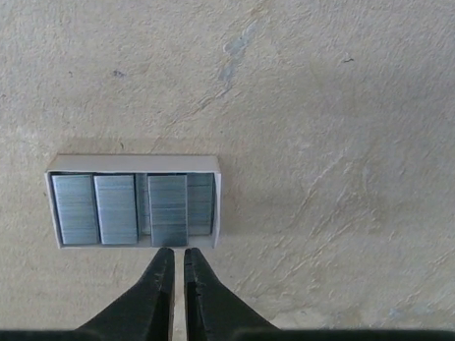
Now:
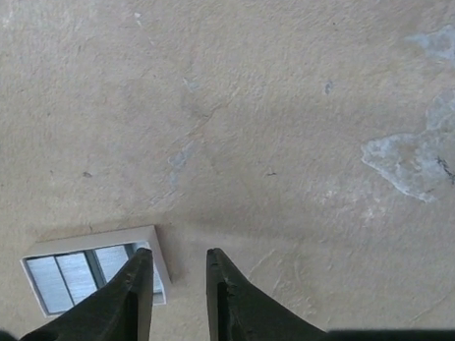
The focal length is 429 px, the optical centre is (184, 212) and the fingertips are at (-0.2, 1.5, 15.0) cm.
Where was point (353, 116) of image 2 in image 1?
out of view
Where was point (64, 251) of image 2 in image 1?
[88, 176]
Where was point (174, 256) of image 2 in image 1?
[226, 172]
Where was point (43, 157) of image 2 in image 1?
[60, 53]
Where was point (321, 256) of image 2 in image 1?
[394, 160]
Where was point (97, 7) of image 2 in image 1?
out of view
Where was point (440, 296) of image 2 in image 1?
out of view
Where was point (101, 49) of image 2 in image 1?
out of view
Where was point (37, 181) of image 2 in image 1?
[52, 87]
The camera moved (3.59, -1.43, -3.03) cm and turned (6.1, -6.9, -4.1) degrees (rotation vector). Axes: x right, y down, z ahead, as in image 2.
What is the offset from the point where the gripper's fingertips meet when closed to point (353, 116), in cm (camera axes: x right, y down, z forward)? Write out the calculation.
Match in image 1: out of view, so can't triangulate
Estimated depth ≈ 14.4 cm
Right of the camera = (x - centre x) * depth / focal length = (353 - 184) * 14.4 / 429 = 5.7 cm
Down from the camera = (y - centre y) * depth / focal length = (116 - 212) * 14.4 / 429 = -3.2 cm
Offset = (right, down, depth) - fingertips = (5.7, -3.2, 14.4) - (-0.2, 1.5, 15.0) = (5.9, -4.7, -0.6) cm
Would the fingertips close on that exact spot? no
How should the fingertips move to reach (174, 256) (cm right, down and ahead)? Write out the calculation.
Match in image 1: (226, 172)
Lens distortion: small
Corrected for the turn = (226, 172) rotated by (-6.1, 6.9, 4.1) degrees = (280, 222)
Shift in x = 280 - 174 = 106 px
Pixels from centre = 280 - 184 = 96 px
Depth = (focal length * move right - pixels from centre * move ahead) / shift = (429 * 3.59 - 96 * (-3.03)) / 106 = (1540.11 - (-290.88)) / 106 = 1830.99 / 106 = 17.3 cm
Right of the camera = (x - centre x) * depth / focal length = (174 - 184) * 17.3 / 429 = -0.4 cm
Down from the camera = (y - centre y) * depth / focal length = (256 - 212) * 17.3 / 429 = 1.8 cm
Offset = (right, down, depth) - fingertips = (-0.4, 1.8, 17.3) - (-0.2, 1.5, 15.0) = (-0.2, 0.3, 2.3) cm
Would the fingertips close on that exact spot? no
